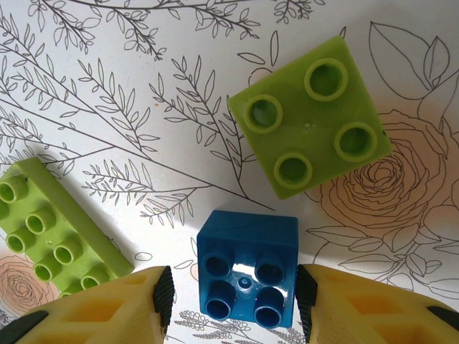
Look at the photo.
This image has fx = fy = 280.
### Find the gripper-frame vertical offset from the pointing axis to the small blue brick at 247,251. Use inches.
0.6 inches up.

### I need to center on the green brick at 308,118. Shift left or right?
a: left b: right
b

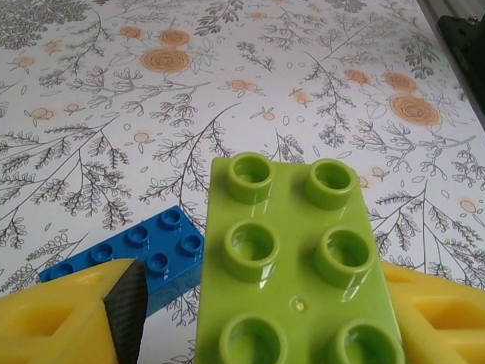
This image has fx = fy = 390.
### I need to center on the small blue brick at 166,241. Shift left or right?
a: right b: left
b

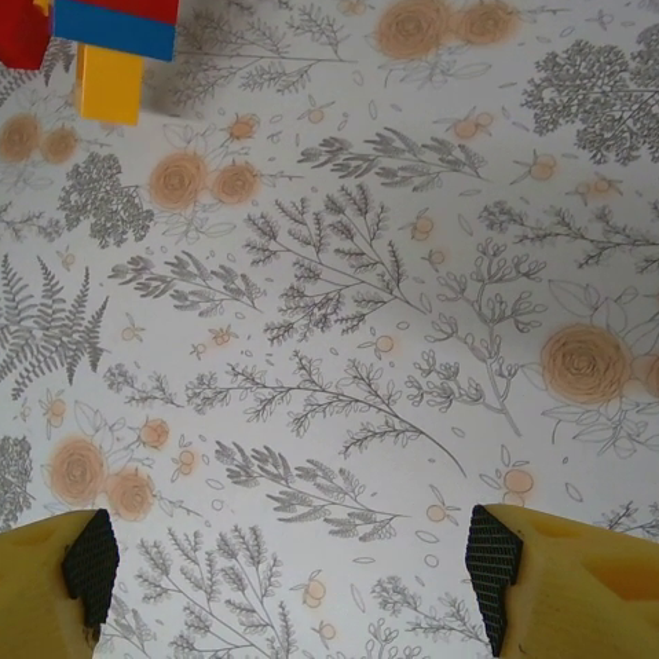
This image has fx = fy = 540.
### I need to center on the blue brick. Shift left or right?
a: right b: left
b

